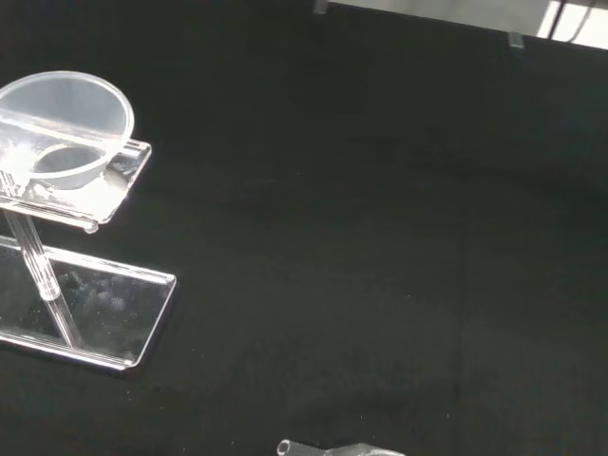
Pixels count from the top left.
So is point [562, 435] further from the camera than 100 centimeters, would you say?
No.
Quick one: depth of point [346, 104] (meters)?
0.740 meters.
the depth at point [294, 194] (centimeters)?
62.9 centimeters.
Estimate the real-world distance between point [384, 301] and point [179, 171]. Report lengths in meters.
0.266 meters.
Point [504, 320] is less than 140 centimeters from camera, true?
Yes.
